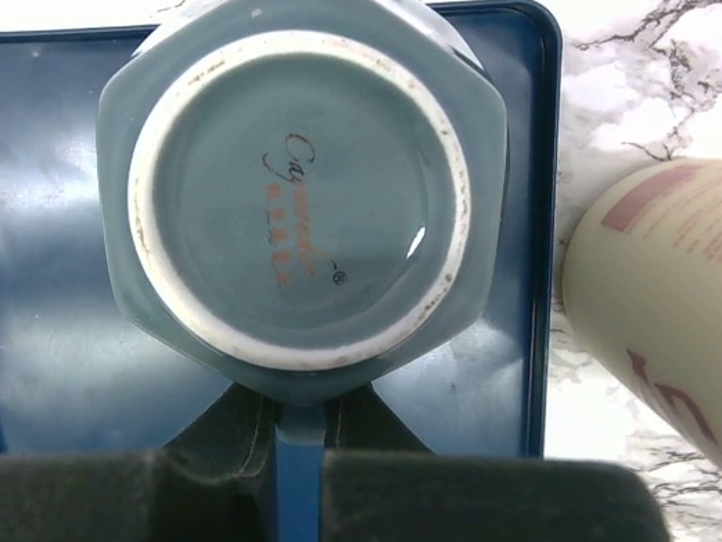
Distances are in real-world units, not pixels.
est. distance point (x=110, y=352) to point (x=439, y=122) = 160 millimetres
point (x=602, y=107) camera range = 182 millimetres
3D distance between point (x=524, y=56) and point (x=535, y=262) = 67 millimetres
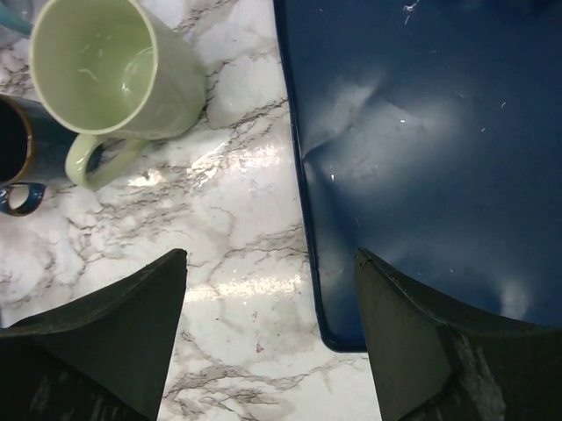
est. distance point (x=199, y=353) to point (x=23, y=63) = 310 millimetres
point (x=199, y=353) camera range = 316 millimetres
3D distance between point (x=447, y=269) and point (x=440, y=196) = 58 millimetres
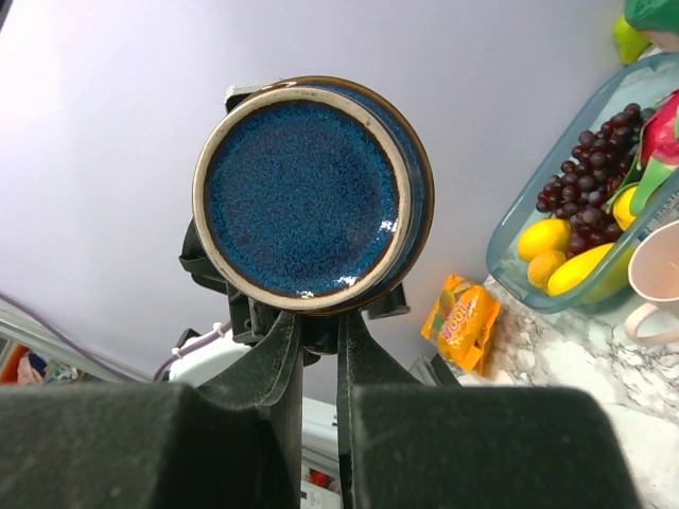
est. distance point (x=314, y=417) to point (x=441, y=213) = 440 millimetres
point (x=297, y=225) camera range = 97 millimetres
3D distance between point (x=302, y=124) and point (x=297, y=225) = 23 millimetres
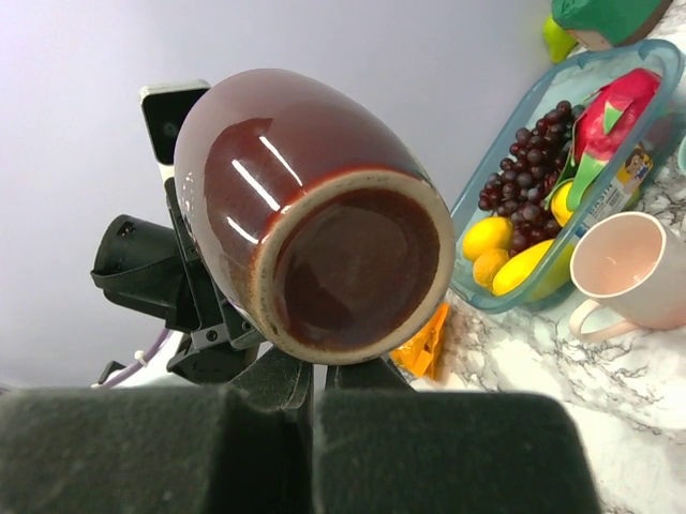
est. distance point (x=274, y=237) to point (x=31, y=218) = 726 millimetres
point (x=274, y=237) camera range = 73 millimetres
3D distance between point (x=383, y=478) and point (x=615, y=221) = 454 millimetres
